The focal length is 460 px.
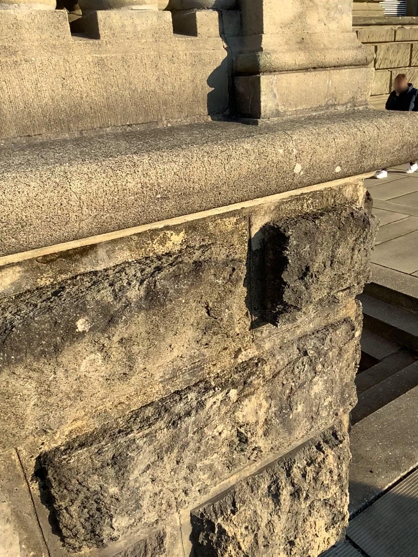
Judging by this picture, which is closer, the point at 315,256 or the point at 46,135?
the point at 46,135

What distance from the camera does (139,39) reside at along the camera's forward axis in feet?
3.56

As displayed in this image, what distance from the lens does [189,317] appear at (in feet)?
3.62

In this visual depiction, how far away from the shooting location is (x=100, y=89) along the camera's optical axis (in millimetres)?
1054

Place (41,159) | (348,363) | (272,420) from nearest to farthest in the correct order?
(41,159) < (272,420) < (348,363)

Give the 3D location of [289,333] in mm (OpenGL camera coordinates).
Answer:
(260, -193, -1478)

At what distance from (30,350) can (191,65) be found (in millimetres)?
784

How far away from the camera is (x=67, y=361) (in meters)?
0.92

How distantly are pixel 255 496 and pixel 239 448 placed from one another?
0.85 ft

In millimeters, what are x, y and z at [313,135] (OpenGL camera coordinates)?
(255, 332, -1118)

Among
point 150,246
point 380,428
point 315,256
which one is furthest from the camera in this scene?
point 380,428

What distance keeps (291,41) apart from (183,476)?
1.19 meters

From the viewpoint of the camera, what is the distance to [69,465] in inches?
44.0

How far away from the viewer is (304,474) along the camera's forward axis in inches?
65.0

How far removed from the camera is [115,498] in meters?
1.18

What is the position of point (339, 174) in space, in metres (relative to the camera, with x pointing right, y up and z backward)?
(0.35, 0.26, -1.23)

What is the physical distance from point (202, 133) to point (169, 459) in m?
0.83

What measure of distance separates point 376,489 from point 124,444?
5.37ft

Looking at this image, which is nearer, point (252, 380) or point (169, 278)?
point (169, 278)

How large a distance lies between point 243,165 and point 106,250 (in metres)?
0.36

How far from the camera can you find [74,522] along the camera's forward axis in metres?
1.21

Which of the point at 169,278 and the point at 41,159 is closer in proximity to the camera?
the point at 41,159

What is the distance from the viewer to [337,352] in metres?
1.61
